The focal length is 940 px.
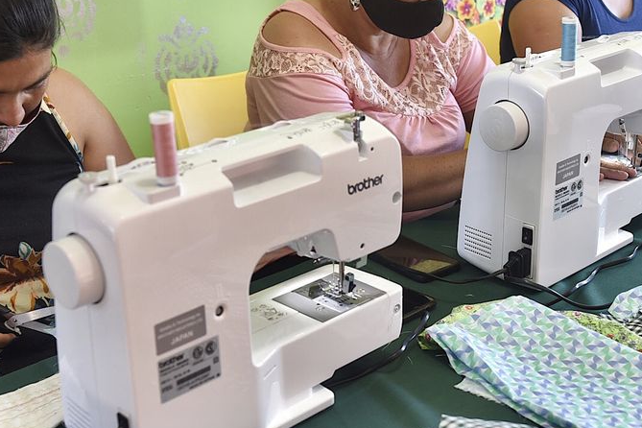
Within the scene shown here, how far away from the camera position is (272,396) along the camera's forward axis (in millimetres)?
1106

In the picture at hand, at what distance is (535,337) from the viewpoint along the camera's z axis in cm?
124

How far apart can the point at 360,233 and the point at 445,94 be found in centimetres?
96

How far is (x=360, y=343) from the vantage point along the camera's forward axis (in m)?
1.20

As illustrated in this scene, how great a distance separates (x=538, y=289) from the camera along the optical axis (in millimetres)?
1441

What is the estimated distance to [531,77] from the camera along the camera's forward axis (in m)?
1.38

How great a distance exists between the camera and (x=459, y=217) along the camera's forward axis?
5.40 feet

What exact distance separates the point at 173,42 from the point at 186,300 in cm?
173

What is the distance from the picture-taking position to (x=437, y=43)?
2.10m

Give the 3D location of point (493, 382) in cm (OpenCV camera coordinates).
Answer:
(22, 21, 116)

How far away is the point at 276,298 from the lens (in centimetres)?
122

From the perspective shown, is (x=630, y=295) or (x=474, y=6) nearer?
(x=630, y=295)

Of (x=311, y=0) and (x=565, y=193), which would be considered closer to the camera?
(x=565, y=193)

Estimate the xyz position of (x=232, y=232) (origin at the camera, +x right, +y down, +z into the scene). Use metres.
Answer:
(-0.09, 0.02, 1.02)

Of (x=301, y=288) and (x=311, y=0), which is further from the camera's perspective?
(x=311, y=0)

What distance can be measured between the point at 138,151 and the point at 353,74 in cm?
90

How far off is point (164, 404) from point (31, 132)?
72cm

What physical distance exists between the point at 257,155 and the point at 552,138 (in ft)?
1.71

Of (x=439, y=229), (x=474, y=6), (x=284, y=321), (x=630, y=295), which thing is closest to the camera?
(x=284, y=321)

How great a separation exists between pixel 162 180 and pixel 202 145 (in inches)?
5.2

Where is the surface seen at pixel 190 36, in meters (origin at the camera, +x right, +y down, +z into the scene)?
(-0.36, -0.50, 2.63)

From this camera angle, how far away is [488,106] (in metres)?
1.42

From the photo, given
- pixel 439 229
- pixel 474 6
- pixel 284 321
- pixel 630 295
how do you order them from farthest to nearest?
pixel 474 6, pixel 439 229, pixel 630 295, pixel 284 321
